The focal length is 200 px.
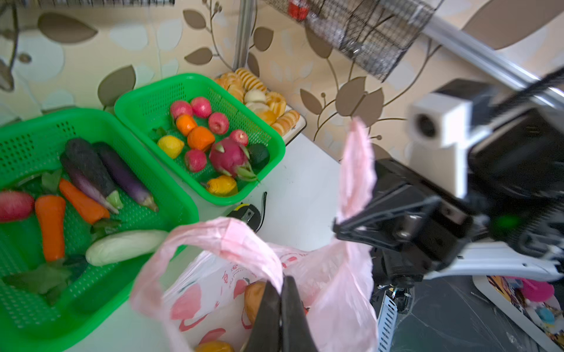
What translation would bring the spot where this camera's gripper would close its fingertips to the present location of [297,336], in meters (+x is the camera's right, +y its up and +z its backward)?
(0.006, 0.005, 0.034)

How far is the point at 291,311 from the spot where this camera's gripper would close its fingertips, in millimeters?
25

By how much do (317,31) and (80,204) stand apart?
0.602 metres

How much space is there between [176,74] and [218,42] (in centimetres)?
17.7

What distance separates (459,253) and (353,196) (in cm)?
10.8

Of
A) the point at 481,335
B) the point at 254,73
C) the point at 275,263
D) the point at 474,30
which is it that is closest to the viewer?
the point at 275,263

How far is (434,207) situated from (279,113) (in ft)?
1.979

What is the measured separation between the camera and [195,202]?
0.480 meters

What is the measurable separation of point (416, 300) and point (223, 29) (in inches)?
37.19

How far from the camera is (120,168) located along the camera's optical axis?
1.396ft

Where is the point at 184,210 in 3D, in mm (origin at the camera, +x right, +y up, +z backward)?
(-191, -64, -386)

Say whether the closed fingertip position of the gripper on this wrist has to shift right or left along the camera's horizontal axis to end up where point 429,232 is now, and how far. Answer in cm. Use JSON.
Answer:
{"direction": "right", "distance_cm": 13.3}

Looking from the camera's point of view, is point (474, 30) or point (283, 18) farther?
point (283, 18)

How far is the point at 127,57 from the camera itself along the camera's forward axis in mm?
472

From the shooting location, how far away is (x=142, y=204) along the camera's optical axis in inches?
16.74

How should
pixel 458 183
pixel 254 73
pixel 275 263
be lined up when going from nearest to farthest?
pixel 275 263 → pixel 458 183 → pixel 254 73

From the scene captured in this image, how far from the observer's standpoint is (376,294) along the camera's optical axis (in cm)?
48.5

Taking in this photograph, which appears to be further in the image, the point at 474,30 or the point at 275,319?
the point at 474,30

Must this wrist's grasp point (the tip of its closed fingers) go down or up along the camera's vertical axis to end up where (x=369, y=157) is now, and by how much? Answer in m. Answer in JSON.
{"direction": "up", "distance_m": 0.063}

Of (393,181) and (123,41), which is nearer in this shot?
(393,181)

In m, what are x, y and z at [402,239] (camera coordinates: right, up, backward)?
(0.115, -0.057, -0.186)

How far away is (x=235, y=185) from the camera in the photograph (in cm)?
47.2

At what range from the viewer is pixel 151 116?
1.745 feet

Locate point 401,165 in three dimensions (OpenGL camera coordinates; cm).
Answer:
(12.8, 1.0, -20.9)

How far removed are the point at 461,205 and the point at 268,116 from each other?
22.30 inches

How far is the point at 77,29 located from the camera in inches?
14.90

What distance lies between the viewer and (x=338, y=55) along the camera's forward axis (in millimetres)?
591
